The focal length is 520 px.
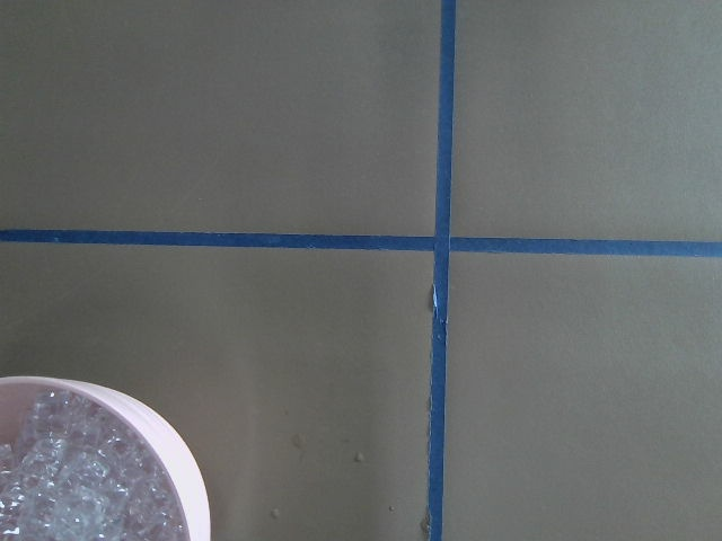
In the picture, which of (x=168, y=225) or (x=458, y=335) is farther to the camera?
(x=168, y=225)

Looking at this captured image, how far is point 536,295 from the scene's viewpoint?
14.12 inches

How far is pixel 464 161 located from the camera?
36.9 cm

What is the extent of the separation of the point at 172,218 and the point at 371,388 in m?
0.194

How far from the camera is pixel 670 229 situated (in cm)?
35.2

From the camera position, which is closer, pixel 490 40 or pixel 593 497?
pixel 593 497

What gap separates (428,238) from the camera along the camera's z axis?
0.369 m

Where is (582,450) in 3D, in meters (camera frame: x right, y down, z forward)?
(0.148, 0.122, 0.350)

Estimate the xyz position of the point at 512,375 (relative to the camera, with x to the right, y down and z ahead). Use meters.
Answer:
(0.103, 0.073, 0.357)

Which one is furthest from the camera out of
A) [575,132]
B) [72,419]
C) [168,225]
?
[168,225]

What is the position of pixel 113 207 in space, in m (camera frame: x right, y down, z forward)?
(-0.189, -0.046, 0.395)

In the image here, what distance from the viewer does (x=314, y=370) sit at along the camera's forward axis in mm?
371

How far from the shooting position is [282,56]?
38.7 cm

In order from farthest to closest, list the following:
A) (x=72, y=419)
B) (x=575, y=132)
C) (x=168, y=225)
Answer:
(x=168, y=225) → (x=575, y=132) → (x=72, y=419)

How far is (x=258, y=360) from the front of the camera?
0.376m

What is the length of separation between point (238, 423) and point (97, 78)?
11.20 inches

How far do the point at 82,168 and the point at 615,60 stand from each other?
398mm

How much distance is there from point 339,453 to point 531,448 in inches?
5.20

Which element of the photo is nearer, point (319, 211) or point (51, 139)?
point (319, 211)

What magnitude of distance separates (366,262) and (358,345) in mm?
60

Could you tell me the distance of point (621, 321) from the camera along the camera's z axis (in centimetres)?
35.2

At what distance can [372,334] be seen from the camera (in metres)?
0.369

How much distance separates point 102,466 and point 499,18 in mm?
406
